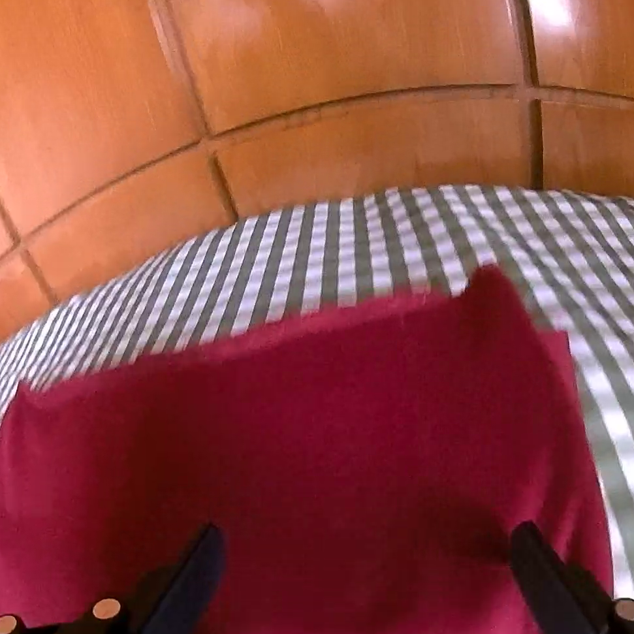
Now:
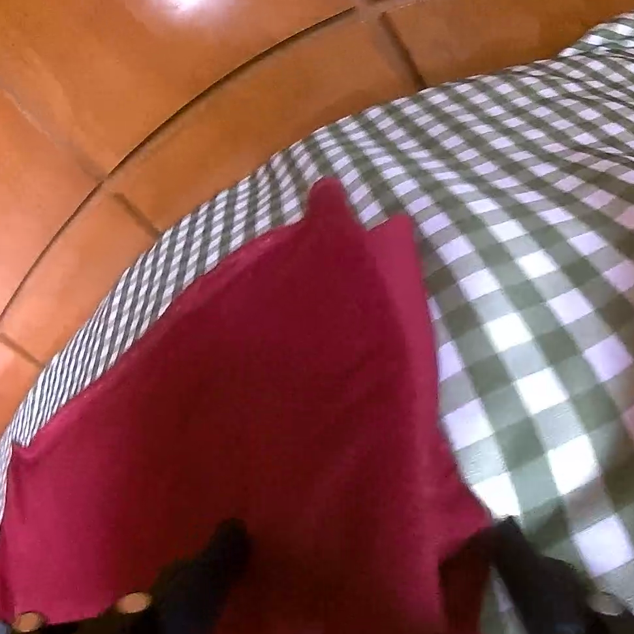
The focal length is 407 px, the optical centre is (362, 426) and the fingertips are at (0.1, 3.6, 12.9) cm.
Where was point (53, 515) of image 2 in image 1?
[62, 481]
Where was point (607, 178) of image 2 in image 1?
out of view
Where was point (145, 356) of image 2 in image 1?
[238, 358]
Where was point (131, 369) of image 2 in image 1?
[215, 364]
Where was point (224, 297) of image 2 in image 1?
[360, 333]
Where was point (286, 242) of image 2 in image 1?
[448, 308]
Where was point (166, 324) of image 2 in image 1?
[279, 335]
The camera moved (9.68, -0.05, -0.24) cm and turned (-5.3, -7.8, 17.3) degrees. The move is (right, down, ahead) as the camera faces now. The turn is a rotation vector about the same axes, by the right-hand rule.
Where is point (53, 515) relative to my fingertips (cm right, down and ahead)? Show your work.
Same point in image 1: (62, 481)
Lens distortion: too large to triangulate
Depth by eye ≈ 24.0 cm
Right of the camera ≈ -23.8 cm
Down from the camera ≈ 6.9 cm
From the fingertips = (right, down, depth) - fingertips = (-23.8, 6.9, 24.0) - (0.1, 3.6, 12.9) = (-23.9, 3.3, 11.1) cm
Is that point where the fingertips would close? no
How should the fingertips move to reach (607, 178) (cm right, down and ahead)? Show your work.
Same point in image 1: out of view, so can't triangulate
Depth by eye ≈ 16.2 cm
Right of the camera ≈ 13.5 cm
Down from the camera ≈ -13.7 cm
From the fingertips = (right, down, depth) - fingertips = (13.5, -13.7, 16.2) - (0.1, 3.6, 12.9) = (13.4, -17.3, 3.3) cm
Is that point where the fingertips would close? no
